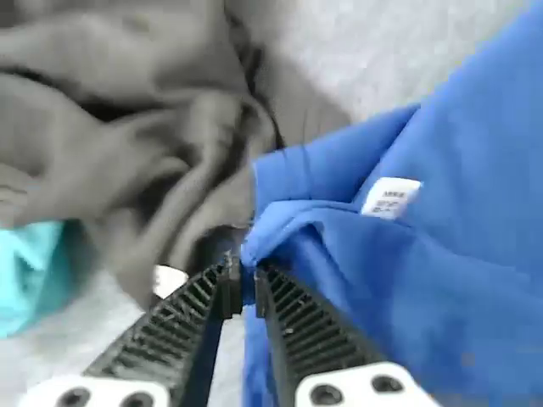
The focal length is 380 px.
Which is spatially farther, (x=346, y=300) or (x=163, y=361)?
(x=346, y=300)

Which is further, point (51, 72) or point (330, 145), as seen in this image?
point (51, 72)

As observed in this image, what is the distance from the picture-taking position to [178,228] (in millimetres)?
135

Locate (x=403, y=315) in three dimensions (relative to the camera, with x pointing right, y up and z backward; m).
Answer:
(0.045, -0.037, -0.124)

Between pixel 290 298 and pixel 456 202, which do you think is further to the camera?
pixel 456 202

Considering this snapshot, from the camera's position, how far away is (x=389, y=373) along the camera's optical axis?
7.4cm

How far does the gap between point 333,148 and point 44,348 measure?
0.15 m

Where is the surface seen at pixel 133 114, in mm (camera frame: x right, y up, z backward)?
(-52, 35, -157)

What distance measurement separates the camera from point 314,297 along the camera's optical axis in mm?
103

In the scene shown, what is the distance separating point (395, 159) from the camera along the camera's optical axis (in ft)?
0.41

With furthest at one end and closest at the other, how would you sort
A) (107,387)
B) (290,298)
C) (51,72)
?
1. (51,72)
2. (290,298)
3. (107,387)

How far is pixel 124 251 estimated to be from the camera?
138 millimetres

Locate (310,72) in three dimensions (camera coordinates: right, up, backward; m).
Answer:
(0.021, 0.054, -0.164)

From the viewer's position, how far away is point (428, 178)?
0.12 m

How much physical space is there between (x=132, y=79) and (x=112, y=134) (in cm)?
2.4

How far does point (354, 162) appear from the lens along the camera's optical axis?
5.01 inches

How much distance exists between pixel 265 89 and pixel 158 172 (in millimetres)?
57

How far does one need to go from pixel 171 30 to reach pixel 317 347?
0.11 metres

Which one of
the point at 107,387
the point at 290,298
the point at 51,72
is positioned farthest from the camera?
the point at 51,72

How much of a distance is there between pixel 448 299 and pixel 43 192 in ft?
0.45

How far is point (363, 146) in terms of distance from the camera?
0.13 meters

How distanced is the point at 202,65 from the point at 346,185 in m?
0.07

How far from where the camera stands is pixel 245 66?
161mm
